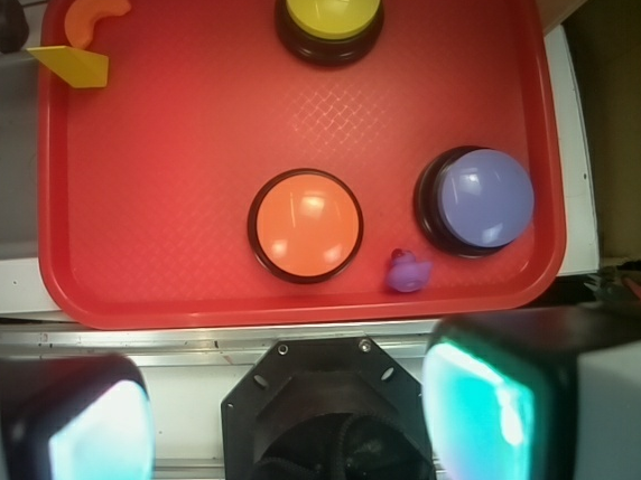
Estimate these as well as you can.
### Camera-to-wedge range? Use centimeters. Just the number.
25.2

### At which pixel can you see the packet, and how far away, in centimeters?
not in this picture

